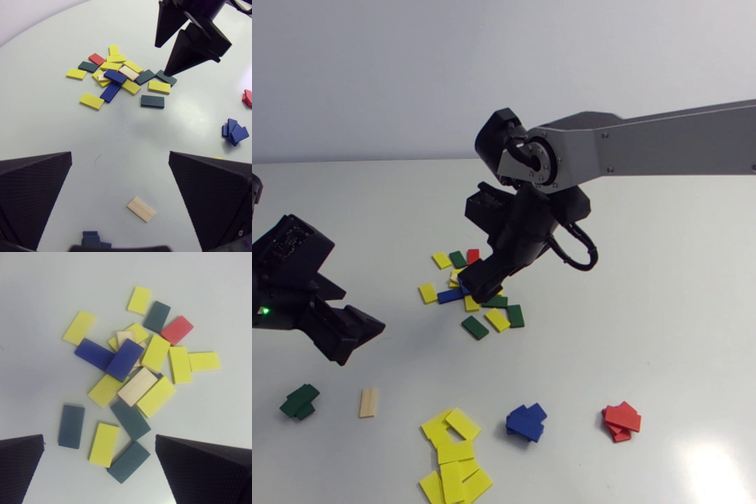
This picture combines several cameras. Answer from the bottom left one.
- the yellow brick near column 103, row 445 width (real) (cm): 2.1
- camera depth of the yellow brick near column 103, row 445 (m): 0.181
